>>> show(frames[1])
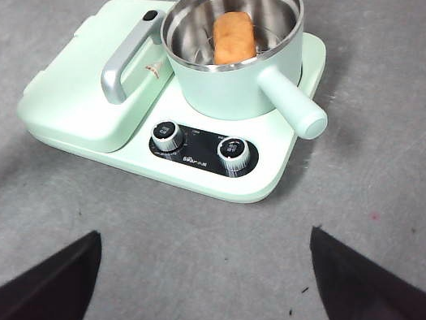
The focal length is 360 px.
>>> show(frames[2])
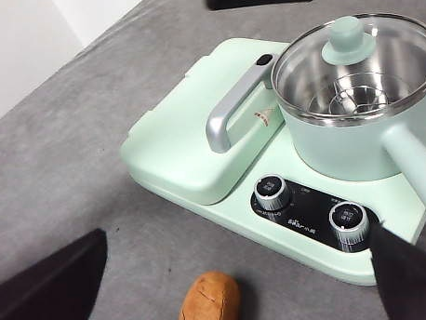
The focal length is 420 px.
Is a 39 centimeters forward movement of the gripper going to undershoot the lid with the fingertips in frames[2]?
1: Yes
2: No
2
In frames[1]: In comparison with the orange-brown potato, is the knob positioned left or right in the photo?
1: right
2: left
2
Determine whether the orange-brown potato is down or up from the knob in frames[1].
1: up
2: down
1
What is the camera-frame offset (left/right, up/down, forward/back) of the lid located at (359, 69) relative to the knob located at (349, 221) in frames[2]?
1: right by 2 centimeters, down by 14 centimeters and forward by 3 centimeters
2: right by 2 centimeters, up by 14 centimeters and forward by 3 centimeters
2
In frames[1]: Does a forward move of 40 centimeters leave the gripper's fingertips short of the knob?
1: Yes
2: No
2
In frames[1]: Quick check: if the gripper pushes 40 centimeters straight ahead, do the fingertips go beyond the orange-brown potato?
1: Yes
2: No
1
